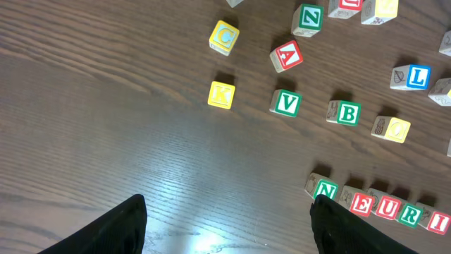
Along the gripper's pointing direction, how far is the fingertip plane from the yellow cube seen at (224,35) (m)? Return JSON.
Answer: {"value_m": 0.234}
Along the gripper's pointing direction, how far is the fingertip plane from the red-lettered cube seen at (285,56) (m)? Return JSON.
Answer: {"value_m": 0.229}
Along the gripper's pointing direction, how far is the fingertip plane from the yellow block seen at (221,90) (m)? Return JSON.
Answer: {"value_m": 0.210}
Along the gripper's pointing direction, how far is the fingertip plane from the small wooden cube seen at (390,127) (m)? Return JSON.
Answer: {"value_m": 0.206}
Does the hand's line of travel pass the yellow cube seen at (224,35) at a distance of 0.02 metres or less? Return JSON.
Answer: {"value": false}
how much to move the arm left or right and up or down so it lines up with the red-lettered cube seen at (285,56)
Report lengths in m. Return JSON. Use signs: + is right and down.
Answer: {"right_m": 0.074, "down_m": -0.025}
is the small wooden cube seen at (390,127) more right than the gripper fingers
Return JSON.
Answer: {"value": true}
